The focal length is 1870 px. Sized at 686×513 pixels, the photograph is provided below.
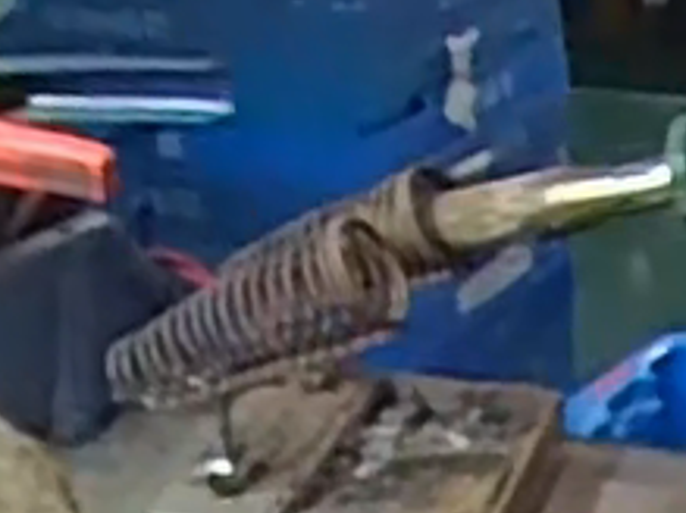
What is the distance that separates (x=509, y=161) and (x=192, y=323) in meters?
1.321

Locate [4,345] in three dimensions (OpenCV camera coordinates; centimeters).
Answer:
(-11.0, 2.9, 61.2)

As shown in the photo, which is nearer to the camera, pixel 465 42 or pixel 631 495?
pixel 631 495

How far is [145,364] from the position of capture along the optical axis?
564 millimetres

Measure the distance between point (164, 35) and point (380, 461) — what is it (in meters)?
1.175

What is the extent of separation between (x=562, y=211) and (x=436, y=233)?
40mm

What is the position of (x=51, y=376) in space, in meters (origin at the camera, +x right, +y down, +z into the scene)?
(-0.098, 0.041, 0.635)

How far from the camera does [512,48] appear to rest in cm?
182.2

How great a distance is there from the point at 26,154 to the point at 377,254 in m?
0.109

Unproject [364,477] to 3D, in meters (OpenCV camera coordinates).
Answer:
(0.007, 0.069, 0.590)

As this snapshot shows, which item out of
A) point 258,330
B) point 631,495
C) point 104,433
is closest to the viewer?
point 258,330

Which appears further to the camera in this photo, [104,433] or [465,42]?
[465,42]

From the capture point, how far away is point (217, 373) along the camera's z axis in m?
0.553

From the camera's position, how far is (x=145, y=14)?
1.716 metres

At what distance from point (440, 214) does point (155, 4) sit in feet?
3.844

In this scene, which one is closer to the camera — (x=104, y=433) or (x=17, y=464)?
(x=17, y=464)

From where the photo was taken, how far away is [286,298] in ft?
1.774

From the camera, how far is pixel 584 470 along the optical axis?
0.621 meters

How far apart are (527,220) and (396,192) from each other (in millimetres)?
43

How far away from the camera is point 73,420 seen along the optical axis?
0.657 metres

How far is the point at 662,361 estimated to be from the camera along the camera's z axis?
1143 millimetres

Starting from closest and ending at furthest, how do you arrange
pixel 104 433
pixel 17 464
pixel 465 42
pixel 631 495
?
pixel 17 464
pixel 631 495
pixel 104 433
pixel 465 42

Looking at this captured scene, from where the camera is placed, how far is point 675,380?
1136 millimetres
